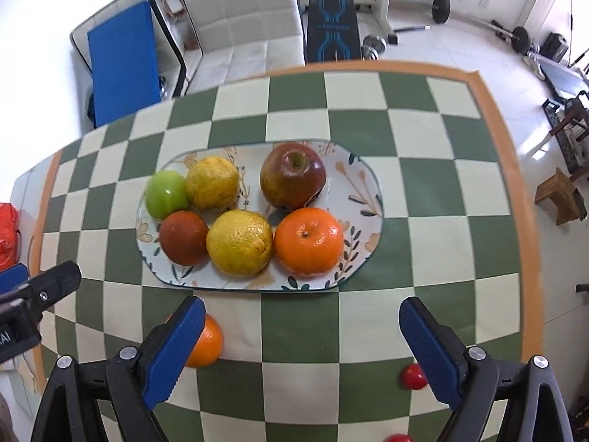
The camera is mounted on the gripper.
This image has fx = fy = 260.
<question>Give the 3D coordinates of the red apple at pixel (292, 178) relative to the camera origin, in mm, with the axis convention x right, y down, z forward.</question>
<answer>(-7, -41, 218)</answer>
